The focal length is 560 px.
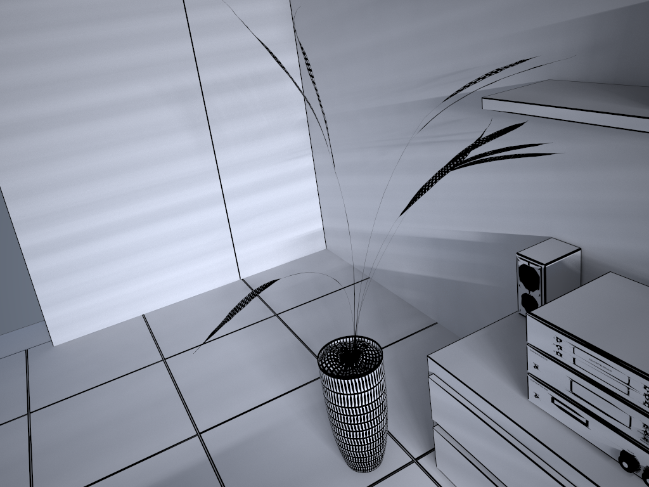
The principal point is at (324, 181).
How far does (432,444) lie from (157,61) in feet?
7.23

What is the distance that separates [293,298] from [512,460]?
1772mm

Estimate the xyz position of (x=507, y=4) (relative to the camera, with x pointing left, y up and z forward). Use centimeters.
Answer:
(-59, 57, 181)

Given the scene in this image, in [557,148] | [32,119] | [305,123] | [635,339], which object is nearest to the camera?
[635,339]

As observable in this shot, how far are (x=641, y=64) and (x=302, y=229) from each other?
7.78 feet

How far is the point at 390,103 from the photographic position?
2559mm

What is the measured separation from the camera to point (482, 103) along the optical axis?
1632mm

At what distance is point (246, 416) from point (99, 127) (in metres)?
1.59

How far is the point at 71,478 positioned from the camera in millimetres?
2076

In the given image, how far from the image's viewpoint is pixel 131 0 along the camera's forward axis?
9.15ft

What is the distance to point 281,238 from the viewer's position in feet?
11.5

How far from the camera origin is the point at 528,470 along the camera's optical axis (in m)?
1.41

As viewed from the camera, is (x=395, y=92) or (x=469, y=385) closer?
(x=469, y=385)

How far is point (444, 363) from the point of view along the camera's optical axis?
1.72 metres

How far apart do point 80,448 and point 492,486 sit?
159cm

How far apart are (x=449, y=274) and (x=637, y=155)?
3.66ft

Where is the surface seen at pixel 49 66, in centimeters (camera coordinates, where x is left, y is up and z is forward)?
(132, 55, 268)

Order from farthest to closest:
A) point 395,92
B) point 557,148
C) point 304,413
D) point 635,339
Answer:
1. point 395,92
2. point 304,413
3. point 557,148
4. point 635,339

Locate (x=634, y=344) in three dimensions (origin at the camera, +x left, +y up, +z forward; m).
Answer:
(-0.70, -0.37, 1.26)

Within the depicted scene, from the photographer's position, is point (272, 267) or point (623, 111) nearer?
point (623, 111)

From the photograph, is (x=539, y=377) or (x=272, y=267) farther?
(x=272, y=267)

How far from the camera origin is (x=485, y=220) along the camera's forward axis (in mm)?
2195

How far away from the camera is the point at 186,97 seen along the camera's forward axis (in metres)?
3.02
